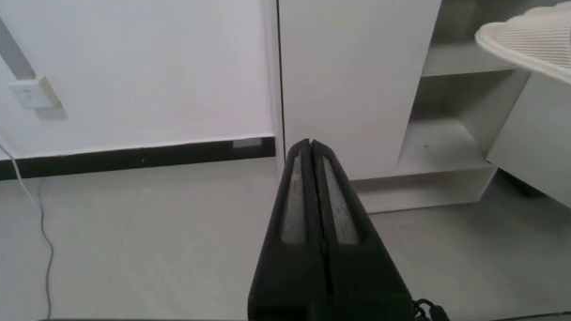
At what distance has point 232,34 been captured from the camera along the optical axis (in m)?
0.739

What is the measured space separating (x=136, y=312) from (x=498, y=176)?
102.2 cm

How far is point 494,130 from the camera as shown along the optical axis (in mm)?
713

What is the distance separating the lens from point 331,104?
0.578 meters

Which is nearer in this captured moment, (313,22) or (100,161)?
(313,22)

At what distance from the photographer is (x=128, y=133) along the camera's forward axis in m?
0.870

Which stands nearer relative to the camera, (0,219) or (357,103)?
(357,103)

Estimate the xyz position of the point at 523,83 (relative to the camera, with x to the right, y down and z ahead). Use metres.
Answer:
(0.487, -0.159, 0.618)

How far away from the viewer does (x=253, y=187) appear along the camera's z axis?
87.8cm

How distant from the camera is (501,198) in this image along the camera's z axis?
0.858 m

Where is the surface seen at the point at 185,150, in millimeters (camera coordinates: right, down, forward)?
(-302, -29, 914)

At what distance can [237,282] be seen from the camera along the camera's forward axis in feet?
2.252

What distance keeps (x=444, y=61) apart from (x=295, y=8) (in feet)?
1.269

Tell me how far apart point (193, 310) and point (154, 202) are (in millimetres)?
335

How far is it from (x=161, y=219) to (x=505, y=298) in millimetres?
851

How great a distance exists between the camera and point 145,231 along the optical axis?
0.785 metres

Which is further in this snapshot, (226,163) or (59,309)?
(226,163)

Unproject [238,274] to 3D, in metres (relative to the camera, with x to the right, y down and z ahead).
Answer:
(-0.111, 0.264, 0.701)

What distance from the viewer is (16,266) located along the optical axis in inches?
28.54

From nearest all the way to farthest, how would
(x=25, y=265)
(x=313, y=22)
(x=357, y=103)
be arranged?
(x=313, y=22) < (x=357, y=103) < (x=25, y=265)

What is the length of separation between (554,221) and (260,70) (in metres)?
0.884

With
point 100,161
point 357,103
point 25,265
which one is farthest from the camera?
point 100,161

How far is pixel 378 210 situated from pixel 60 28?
89.2 cm
